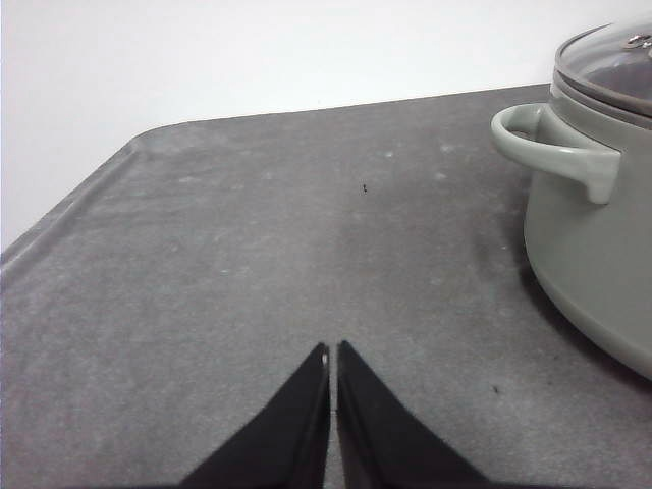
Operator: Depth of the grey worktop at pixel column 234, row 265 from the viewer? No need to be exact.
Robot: The camera is 39 cm from the grey worktop at pixel column 234, row 265.
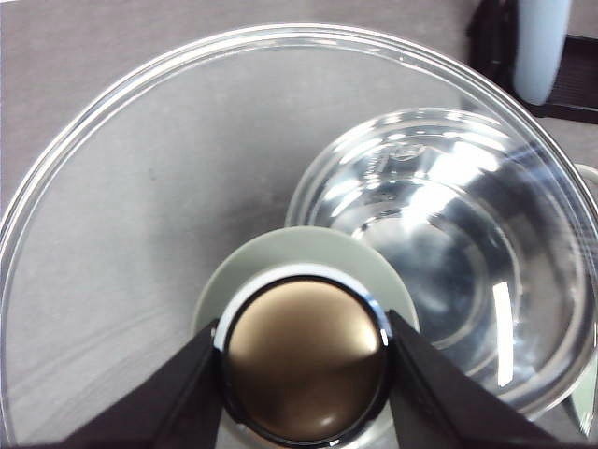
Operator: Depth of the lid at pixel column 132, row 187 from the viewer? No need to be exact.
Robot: The camera is 47 cm from the lid at pixel column 132, row 187.
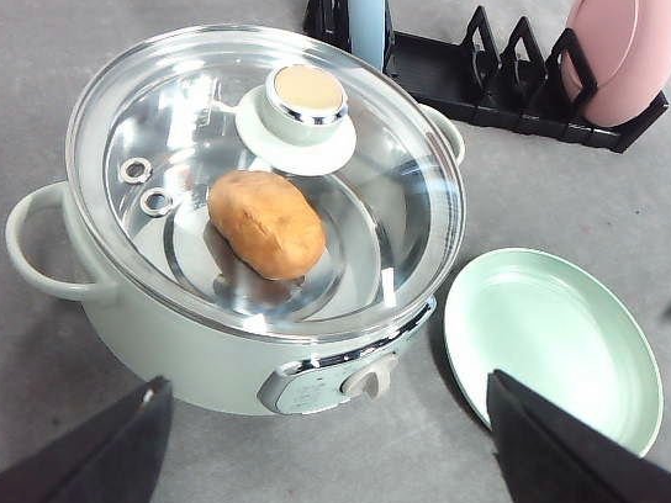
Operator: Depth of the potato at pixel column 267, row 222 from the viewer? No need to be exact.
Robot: The camera is 37 cm from the potato at pixel column 267, row 222.
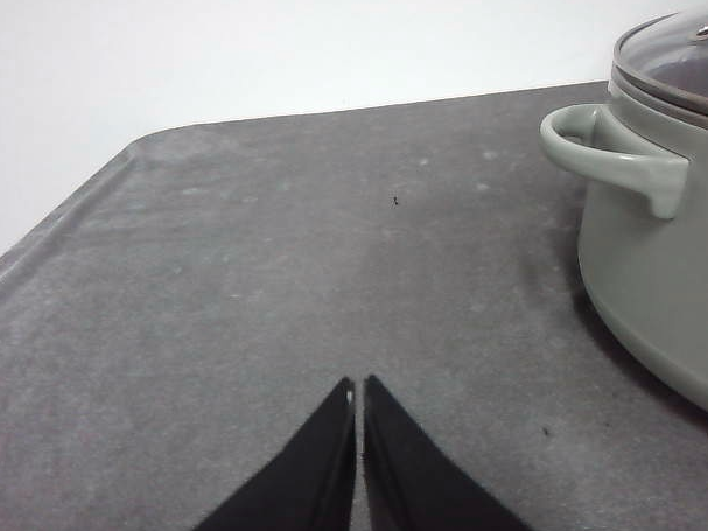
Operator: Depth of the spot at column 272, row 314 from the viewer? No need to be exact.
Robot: The camera is 36 cm from the spot at column 272, row 314.
